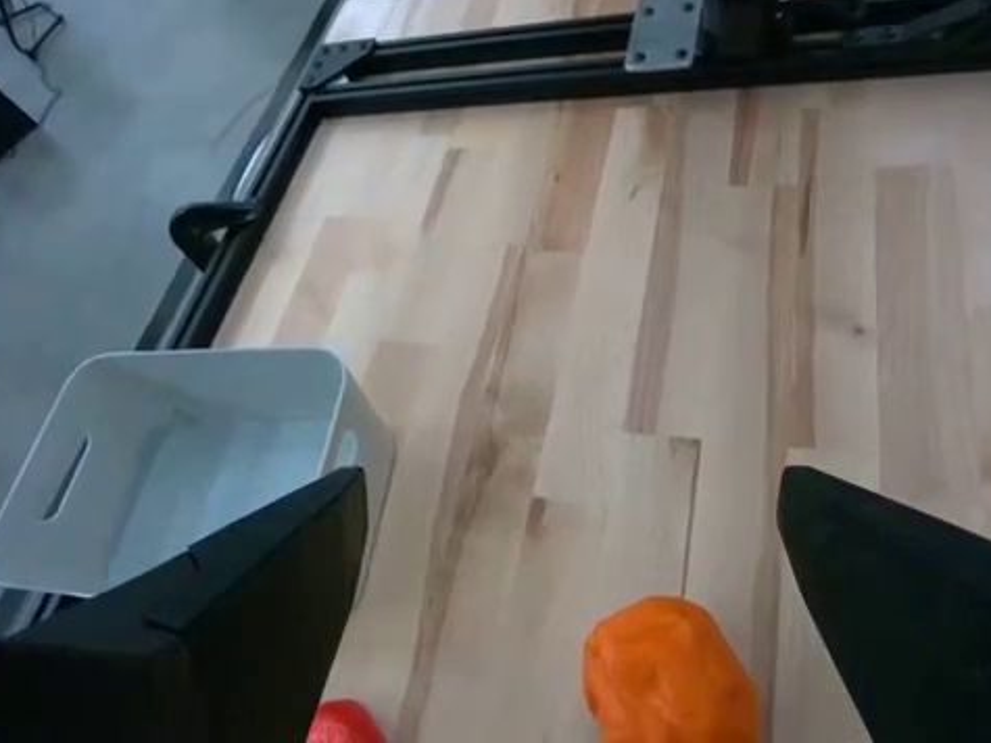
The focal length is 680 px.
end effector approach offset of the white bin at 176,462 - 0.31m
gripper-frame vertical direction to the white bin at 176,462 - down
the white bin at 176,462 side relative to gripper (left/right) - left
